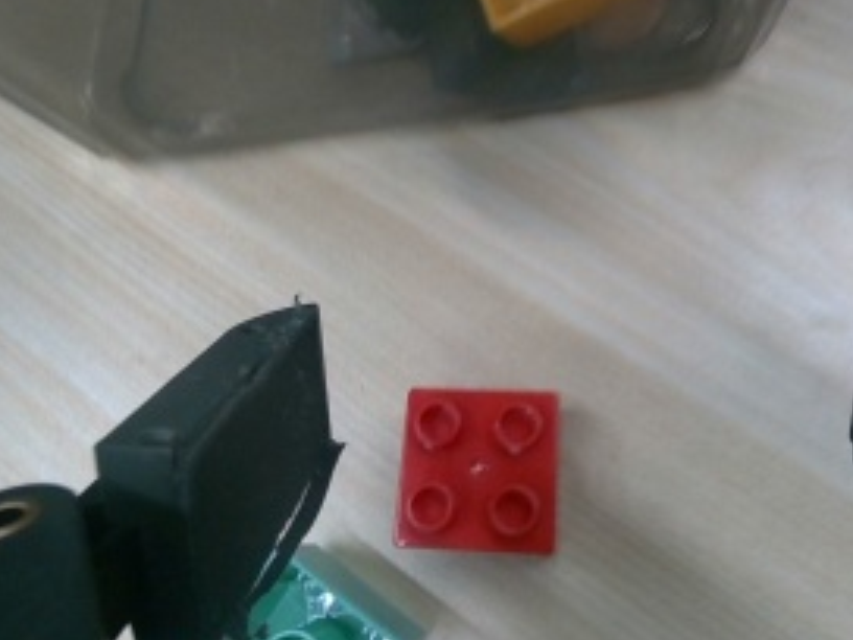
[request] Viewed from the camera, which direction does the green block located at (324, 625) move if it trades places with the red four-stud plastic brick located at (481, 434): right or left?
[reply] right
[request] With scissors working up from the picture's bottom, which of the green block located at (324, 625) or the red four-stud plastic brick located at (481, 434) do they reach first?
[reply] the green block
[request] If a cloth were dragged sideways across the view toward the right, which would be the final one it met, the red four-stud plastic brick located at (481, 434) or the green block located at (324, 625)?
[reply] the red four-stud plastic brick
